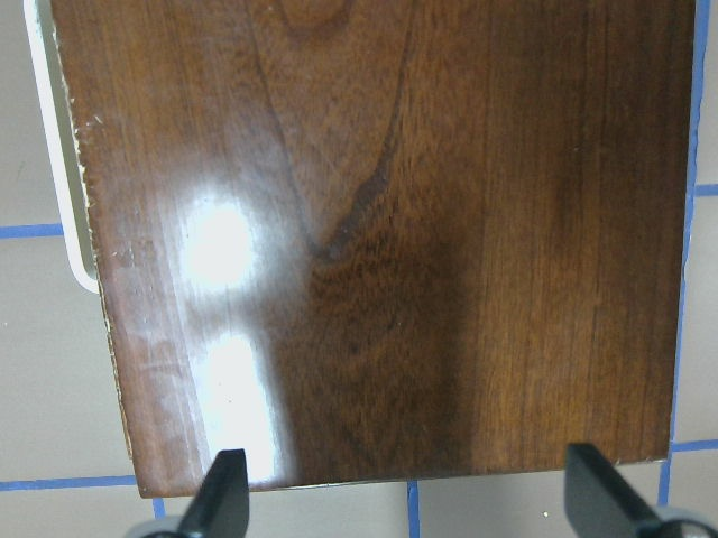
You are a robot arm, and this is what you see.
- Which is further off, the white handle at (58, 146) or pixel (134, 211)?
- the white handle at (58, 146)
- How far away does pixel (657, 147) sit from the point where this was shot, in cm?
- 22.6 centimetres
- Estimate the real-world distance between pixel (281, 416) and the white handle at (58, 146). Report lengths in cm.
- 18.2 centimetres
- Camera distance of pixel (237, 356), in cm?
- 24.5 centimetres
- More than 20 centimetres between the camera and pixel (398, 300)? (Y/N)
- Y
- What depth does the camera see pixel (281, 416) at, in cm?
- 25.2 centimetres
